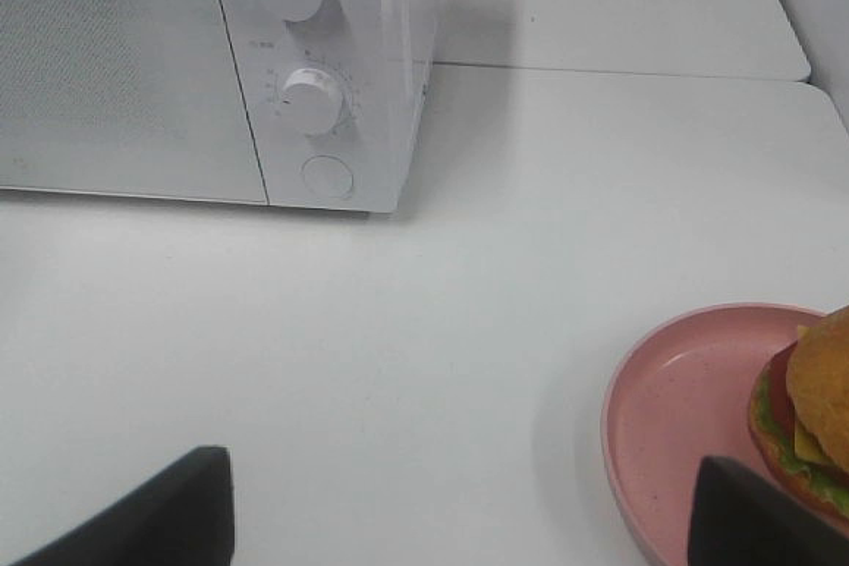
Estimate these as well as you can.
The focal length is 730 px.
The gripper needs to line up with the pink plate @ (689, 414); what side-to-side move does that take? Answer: Close to 13.0cm right.
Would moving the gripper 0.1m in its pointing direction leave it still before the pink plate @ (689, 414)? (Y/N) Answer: Y
